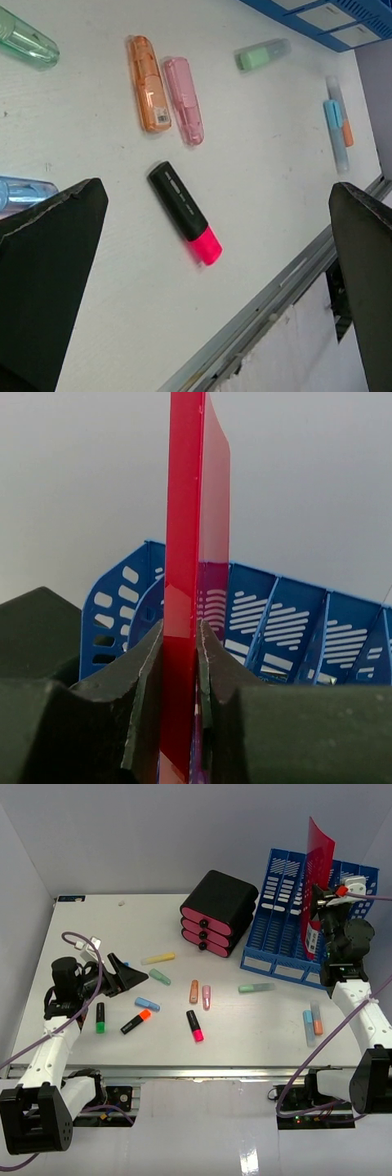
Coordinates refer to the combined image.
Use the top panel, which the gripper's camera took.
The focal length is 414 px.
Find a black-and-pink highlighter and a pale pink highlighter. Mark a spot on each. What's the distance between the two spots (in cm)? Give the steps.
Black-and-pink highlighter: pixel (184, 213), depth: about 36.8 cm
Pale pink highlighter: pixel (184, 101), depth: about 38.9 cm
Gap in the image plane: about 10.2 cm
Depth gap = 38.9 - 36.8 = 2.1 cm
Distance = sqrt(gap in the image plane^2 + depth gap^2) = sqrt(10.2^2 + 2.1^2) = 10.4 cm
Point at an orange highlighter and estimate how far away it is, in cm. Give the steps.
Location: (147, 83)
Edges: (138, 35), (157, 131)
Apparent span = sqrt((157 - 138)^2 + (131 - 35)^2) = 98 px
Actual span: about 8.5 cm
Distance = focal length * actual span / apparent span = 414 * 8.5 / 98 = 35.9 cm
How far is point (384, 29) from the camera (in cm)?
62.3
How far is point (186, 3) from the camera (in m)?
0.43
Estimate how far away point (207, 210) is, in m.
0.41
